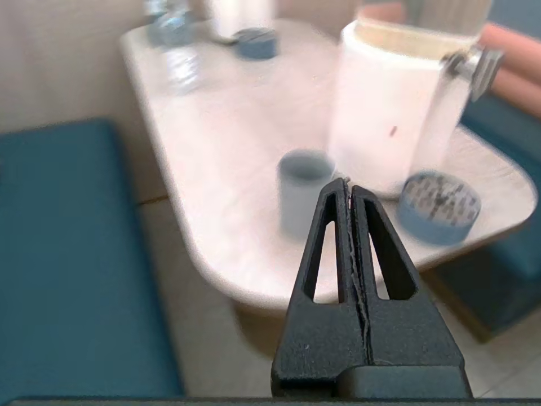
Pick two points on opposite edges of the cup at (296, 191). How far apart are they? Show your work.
Real size: about 12.3 cm
Opposite edges: (280, 226), (316, 150)
Size in pixels = sqrt((316 - 280)^2 + (226 - 150)^2) = 84 px
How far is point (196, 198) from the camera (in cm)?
59.2
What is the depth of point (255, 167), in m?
0.676
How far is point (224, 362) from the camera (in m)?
1.141
